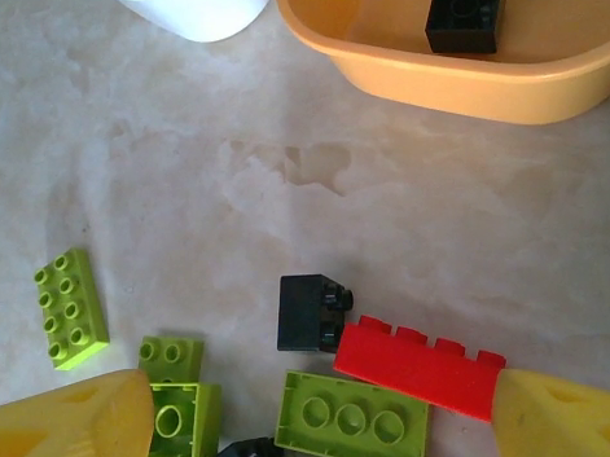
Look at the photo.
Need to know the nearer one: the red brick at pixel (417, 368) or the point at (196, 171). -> the red brick at pixel (417, 368)
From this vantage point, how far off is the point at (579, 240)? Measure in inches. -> 8.2 in
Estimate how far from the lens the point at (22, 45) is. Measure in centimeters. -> 40.7 cm
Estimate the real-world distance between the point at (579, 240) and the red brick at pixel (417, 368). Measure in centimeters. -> 8.8 cm
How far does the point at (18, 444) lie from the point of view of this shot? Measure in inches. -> 2.9 in
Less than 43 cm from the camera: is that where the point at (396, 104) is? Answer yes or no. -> yes
